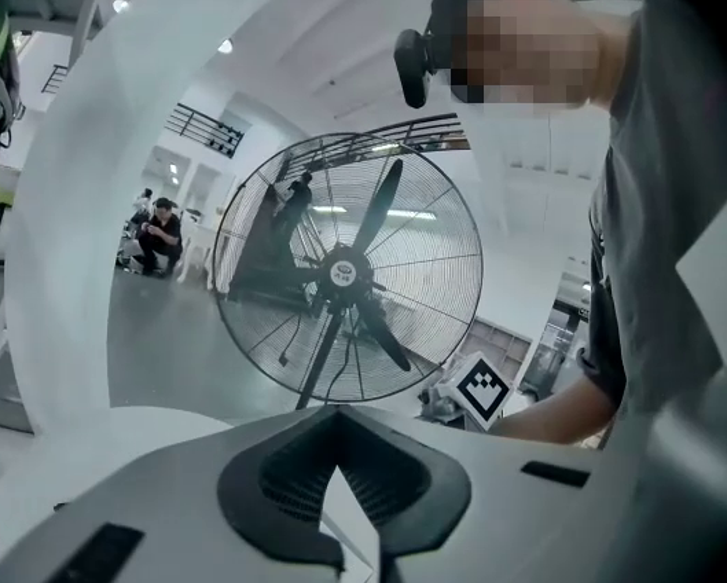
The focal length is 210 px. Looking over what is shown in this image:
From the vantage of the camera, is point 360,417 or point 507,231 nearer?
point 360,417

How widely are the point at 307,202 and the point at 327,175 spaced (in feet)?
0.312

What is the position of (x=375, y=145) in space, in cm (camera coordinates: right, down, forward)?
(4.4, -40.4, 50.8)

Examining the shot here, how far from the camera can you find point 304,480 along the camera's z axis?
2.67 inches

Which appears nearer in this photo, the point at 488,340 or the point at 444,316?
the point at 444,316

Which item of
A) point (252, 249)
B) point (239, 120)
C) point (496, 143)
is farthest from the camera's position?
point (239, 120)

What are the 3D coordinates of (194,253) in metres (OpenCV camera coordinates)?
(-2.374, -0.562, 2.331)

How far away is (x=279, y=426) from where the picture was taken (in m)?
0.073

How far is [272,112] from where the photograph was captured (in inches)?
115.94

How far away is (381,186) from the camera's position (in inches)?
20.76

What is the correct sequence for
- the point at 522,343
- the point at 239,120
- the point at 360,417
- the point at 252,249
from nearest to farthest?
the point at 360,417
the point at 252,249
the point at 522,343
the point at 239,120

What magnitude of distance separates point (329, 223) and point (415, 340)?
40.4 cm

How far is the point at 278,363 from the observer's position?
1.914 ft

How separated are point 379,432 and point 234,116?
4999 mm

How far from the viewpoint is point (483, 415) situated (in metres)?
0.188

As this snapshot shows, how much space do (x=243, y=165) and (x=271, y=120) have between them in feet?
3.509

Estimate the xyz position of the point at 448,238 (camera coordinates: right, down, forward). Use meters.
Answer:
(0.235, -0.144, 0.550)

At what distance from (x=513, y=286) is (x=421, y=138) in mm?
2749

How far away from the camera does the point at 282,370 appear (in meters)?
0.587

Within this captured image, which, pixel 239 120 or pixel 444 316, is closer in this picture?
pixel 444 316

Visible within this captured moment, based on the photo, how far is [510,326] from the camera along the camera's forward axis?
2572mm

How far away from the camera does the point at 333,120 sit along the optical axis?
340.8cm

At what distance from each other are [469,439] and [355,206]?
0.548m
